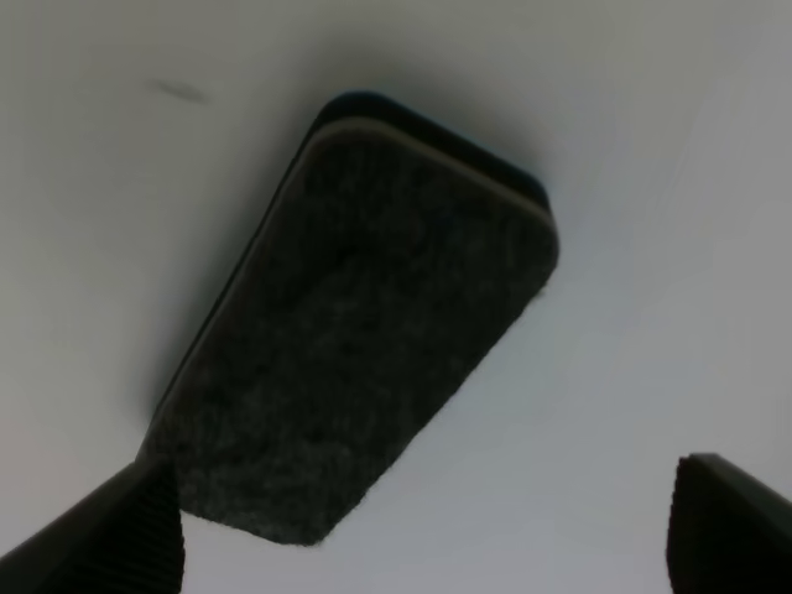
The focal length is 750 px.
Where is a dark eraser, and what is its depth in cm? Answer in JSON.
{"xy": [400, 248], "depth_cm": 14.3}
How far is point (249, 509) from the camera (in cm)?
18.7
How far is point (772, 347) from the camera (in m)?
0.17
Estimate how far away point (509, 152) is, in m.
0.15
